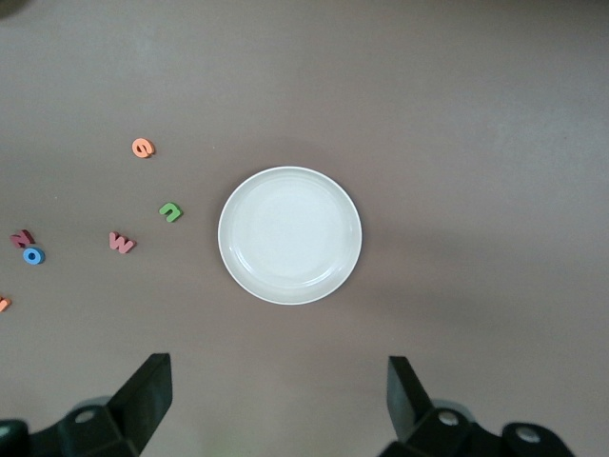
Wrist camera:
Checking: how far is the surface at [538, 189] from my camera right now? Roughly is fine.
Roughly 51 cm.
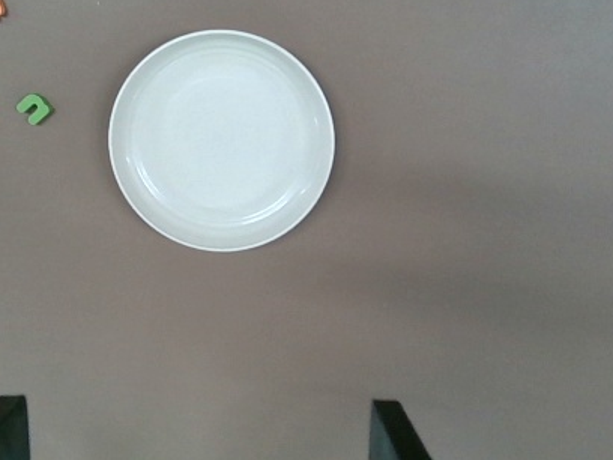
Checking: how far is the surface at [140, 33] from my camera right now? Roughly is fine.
Roughly 49 cm.
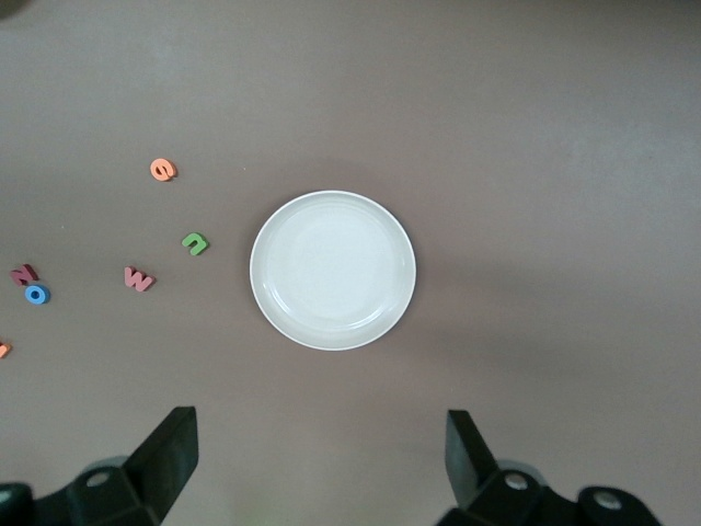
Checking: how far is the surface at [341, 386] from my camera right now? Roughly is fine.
Roughly 57 cm.
